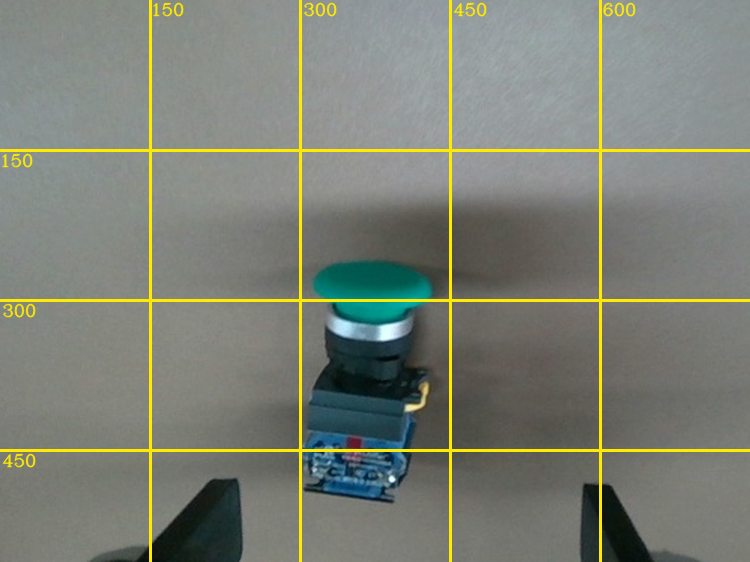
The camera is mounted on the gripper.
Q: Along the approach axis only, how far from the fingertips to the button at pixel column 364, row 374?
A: That'd be 3.3 cm.
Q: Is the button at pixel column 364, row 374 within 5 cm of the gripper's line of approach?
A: Yes
